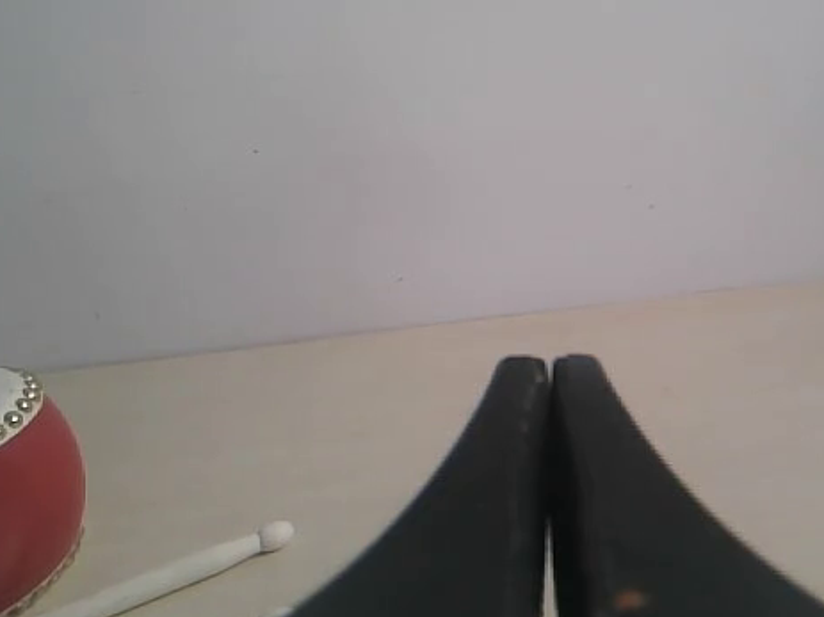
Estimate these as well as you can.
- A stop to keep the drumstick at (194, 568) from being shoved away by the gripper should go on which side of the drumstick, right or left, in the camera's view?
(a) left (b) right
- (a)
- When packing items in order from the camera's right side to its left side, would the gripper be packed after the drumstick?
(a) yes (b) no
- (b)
- A puck slides from the red drum horizontally toward the left border of the image. Will it go over the image's central vertical line?
(a) no (b) yes
- (a)
- In an image editor, if I drag the gripper horizontally until it overlaps the red drum, which direction, right or left, do I drag?
(a) right (b) left
- (b)
